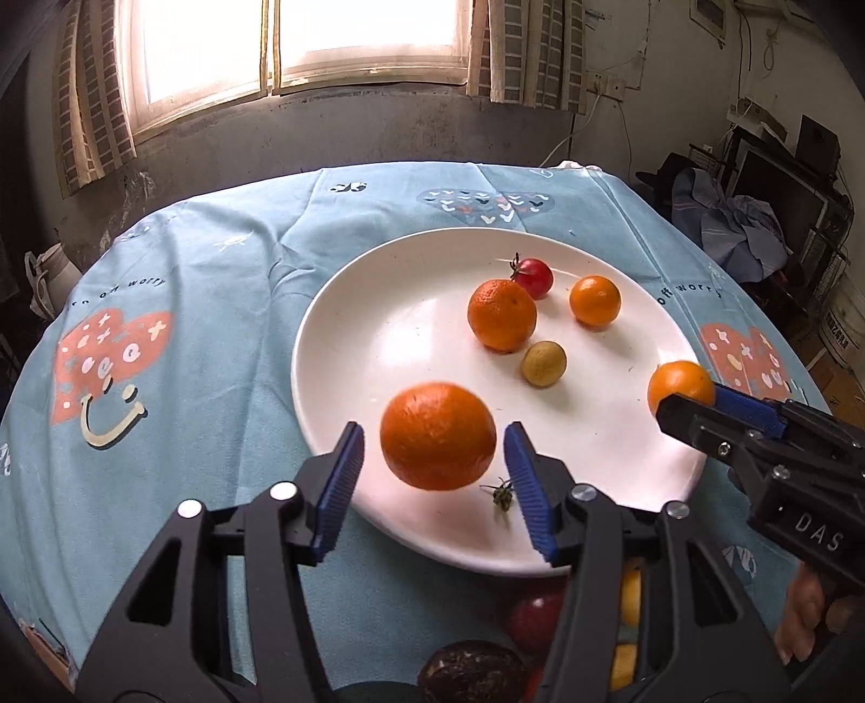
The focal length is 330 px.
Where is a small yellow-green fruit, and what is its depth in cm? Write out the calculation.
Pixel: (543, 363)
Edge pixels: (534, 387), (554, 342)
Size in the image = sqrt((554 - 534)^2 + (387 - 342)^2) = 49 px
Real size: about 2.9 cm
Depth = focal length * real size / size in the image = 330 * 2.9 / 49 = 19.5 cm
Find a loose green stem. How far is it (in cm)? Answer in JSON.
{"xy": [503, 495], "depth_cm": 14.3}
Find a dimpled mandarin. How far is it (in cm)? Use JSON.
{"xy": [501, 314], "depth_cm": 19.5}
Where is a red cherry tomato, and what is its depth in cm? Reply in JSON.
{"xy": [533, 277], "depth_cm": 24.0}
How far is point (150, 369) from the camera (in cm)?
17.8
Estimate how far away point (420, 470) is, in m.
0.114
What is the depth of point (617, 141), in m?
0.894
